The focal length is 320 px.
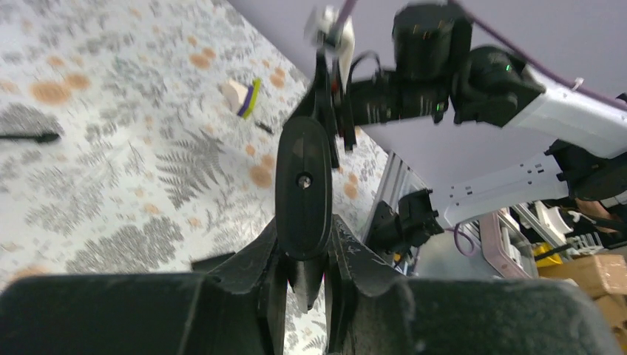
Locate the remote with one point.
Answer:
(304,177)

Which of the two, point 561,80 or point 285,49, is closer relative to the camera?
point 561,80

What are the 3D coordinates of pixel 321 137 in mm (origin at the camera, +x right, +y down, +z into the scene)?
(2, -12, 86)

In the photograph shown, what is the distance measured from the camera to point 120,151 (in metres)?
0.437

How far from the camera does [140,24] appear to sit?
22.62 inches

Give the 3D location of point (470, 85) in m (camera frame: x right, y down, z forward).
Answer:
(0.167, -0.103, 0.339)

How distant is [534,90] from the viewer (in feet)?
1.080

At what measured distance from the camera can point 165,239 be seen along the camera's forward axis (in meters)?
0.415

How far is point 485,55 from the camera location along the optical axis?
34.4 cm

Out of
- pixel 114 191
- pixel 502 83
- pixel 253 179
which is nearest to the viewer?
pixel 502 83

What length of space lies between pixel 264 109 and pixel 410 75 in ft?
1.298

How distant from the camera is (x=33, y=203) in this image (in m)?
0.350

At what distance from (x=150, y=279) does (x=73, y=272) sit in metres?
0.402

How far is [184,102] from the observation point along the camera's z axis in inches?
21.51

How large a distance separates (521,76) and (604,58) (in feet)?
1.485

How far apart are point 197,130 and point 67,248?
0.255 metres

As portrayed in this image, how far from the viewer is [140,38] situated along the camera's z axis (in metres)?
0.559

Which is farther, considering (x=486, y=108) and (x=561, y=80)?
(x=561, y=80)
